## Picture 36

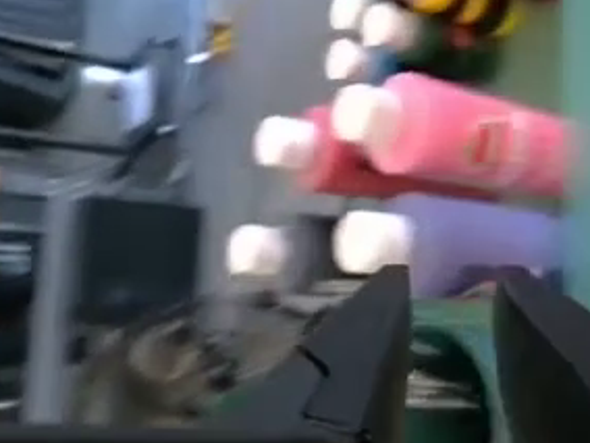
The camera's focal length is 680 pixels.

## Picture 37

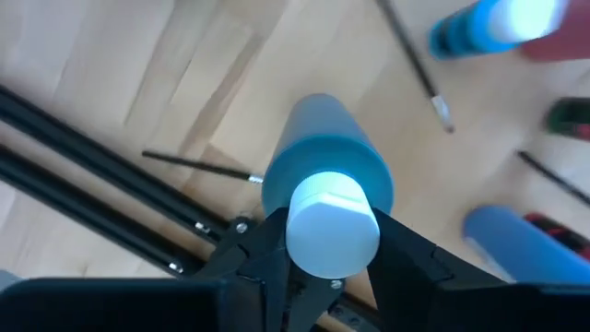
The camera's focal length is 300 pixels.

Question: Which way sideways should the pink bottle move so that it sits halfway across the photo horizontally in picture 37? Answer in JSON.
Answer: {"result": "left"}

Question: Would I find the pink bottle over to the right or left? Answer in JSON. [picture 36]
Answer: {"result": "right"}

